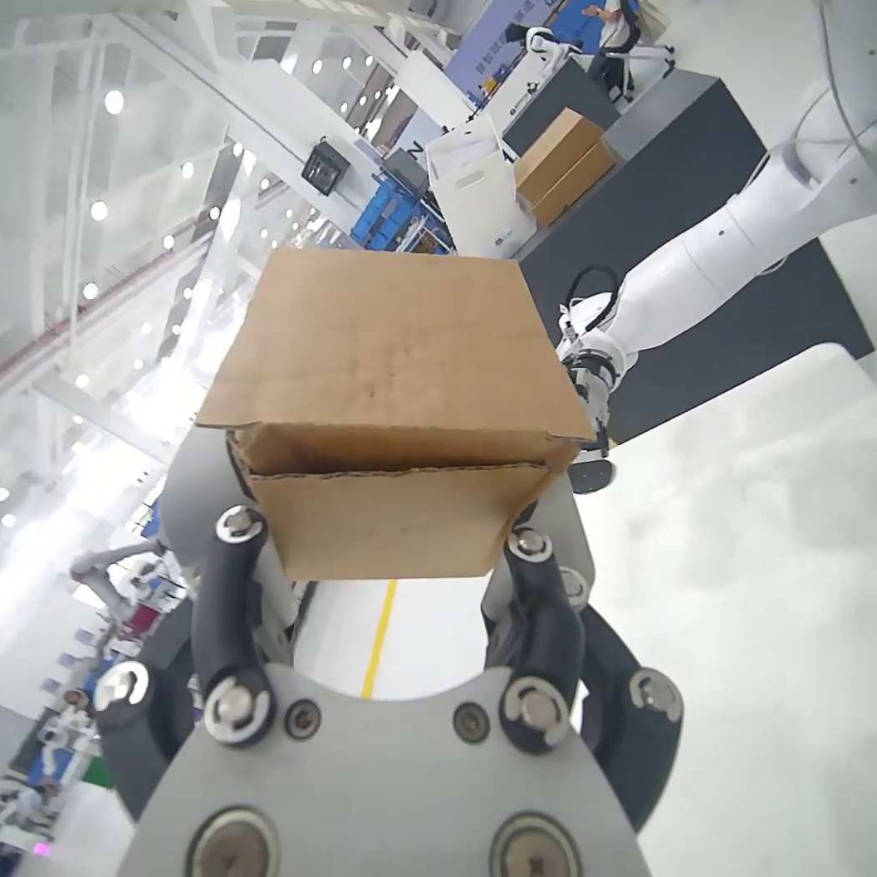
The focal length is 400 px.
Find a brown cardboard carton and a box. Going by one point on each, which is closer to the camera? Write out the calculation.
Brown cardboard carton: at (571, 135), depth ≈ 90.8 cm
Box: at (394, 403), depth ≈ 8.7 cm
Compare the depths: 8.7 < 90.8
Closer to the camera: box
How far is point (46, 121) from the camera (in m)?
4.946
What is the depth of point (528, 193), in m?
1.018
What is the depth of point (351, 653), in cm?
236.4
